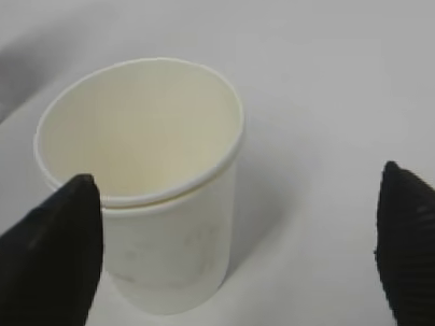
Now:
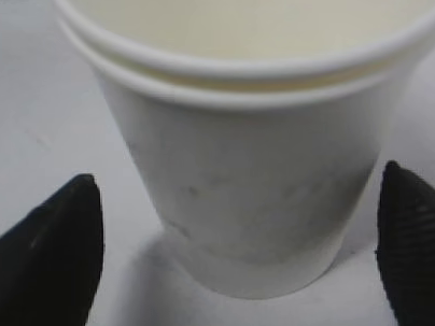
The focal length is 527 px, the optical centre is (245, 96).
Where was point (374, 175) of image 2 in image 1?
[240, 217]
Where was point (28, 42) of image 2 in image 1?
out of view
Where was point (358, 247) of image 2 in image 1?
[237, 264]
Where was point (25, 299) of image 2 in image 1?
on the gripper
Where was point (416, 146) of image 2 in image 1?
[263, 192]
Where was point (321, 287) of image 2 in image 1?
[219, 294]
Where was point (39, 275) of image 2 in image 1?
on the gripper
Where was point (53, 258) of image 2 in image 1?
on the gripper
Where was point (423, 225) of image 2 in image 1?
on the gripper
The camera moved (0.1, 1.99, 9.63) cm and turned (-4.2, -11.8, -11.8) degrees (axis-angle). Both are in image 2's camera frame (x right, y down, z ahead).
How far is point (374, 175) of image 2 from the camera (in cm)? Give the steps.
In image 1: (240, 217)
Lens distortion: small
Without the rotation = (240, 217) rotated by (4.2, 11.8, 11.8) degrees = (327, 186)
Parallax in x = 327 - 374 = -47 px
Pixels from centre = 327 - 245 = 82 px
Depth = (focal length * move right - pixels from centre * move ahead) / parallax = (527 * 0.1 - 82 * 9.63) / (-47) = (52.7 - 789.66) / (-47) = -736.96 / (-47) = 15.7 cm
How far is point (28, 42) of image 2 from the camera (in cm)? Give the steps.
In image 1: out of view, so can't triangulate
Estimated depth: about 21.2 cm
